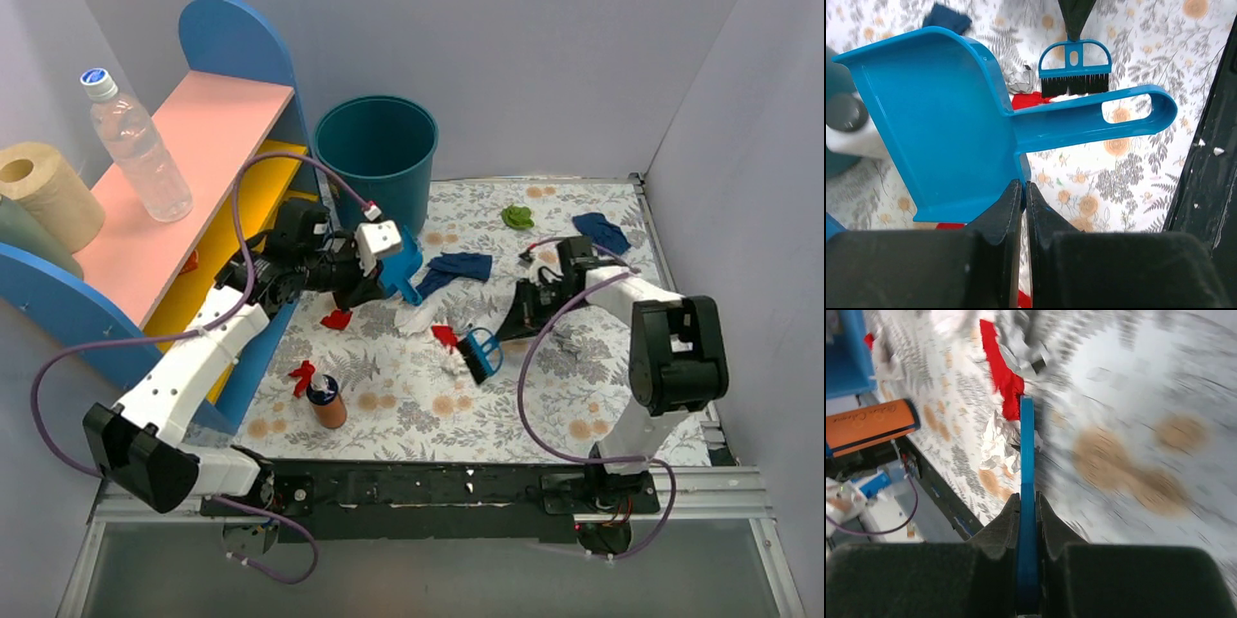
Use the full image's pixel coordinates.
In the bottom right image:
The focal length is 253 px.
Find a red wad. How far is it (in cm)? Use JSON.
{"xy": [1001, 371], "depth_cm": 19.8}
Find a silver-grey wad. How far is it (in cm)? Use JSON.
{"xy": [996, 442], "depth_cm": 22.0}
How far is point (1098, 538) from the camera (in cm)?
20.5
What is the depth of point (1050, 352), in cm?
16.5
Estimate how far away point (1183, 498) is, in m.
0.139
